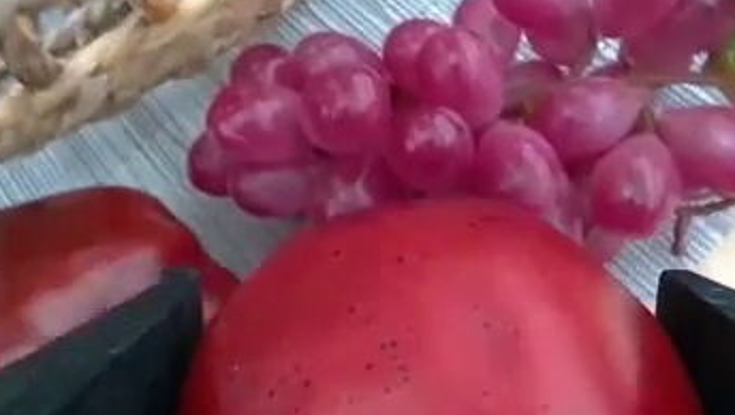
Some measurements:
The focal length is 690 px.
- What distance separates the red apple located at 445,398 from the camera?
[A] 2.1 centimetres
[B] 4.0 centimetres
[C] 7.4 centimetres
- [C] 7.4 centimetres
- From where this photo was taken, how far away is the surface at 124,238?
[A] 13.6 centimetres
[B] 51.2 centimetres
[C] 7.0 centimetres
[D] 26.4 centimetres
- [A] 13.6 centimetres
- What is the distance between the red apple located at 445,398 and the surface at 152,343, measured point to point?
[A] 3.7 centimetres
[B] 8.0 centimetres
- [A] 3.7 centimetres
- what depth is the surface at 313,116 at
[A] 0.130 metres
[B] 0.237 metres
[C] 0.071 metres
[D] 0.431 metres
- [A] 0.130 metres
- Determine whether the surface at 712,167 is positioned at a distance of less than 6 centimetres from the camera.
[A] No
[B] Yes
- [A] No
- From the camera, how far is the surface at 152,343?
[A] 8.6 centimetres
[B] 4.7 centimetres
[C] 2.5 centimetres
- [A] 8.6 centimetres
